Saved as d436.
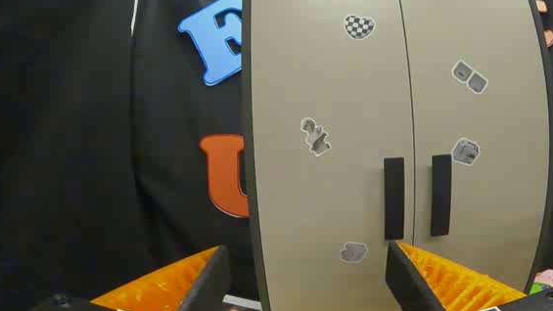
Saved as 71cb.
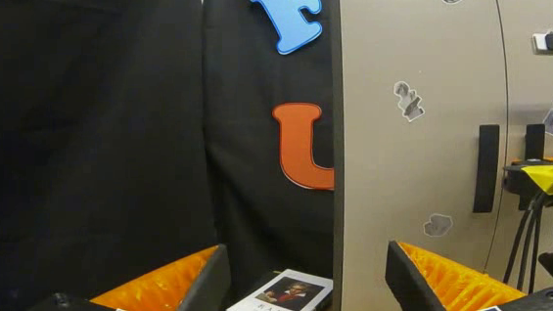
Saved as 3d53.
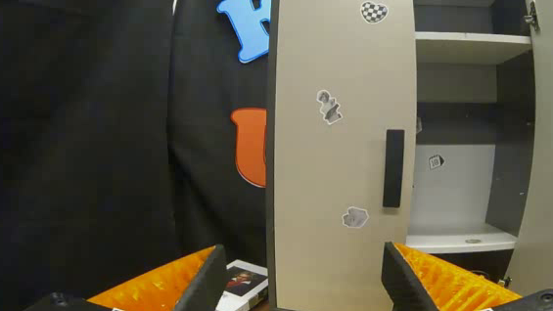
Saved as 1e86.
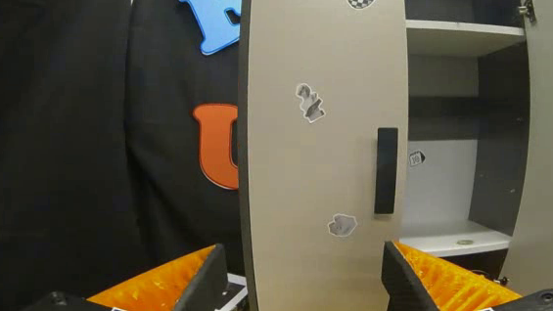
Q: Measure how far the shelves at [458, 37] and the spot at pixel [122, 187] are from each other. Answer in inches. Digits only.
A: 40.0
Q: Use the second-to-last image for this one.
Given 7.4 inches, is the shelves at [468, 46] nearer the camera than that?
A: nope
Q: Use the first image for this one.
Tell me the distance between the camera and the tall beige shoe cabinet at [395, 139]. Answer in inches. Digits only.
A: 16.6
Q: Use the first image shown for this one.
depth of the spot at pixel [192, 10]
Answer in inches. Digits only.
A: 37.2
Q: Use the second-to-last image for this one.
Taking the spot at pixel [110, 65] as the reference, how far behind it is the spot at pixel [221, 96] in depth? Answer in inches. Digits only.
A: 8.2
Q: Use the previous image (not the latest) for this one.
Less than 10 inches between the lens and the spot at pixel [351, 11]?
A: nope
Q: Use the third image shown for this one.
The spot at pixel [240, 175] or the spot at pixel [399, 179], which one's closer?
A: spot at pixel [399, 179]
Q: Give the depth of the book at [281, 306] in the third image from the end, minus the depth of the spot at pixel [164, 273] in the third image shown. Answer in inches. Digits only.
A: 20.7
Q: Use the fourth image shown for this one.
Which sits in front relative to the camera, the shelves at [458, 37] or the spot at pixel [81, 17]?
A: shelves at [458, 37]
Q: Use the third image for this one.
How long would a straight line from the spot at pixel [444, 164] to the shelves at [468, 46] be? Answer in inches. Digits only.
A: 14.4
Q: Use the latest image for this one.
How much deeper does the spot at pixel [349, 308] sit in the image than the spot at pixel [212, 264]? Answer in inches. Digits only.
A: 14.4
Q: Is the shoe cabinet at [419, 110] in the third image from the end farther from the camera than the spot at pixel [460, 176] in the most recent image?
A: nope
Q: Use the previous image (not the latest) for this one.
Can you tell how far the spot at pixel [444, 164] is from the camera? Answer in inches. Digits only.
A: 28.0
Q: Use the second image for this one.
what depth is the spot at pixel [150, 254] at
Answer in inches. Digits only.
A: 33.4
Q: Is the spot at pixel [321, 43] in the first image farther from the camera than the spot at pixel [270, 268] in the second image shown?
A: nope
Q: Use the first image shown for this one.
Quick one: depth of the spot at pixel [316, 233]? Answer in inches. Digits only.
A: 18.3
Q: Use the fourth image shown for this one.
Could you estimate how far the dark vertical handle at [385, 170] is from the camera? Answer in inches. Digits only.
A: 16.6
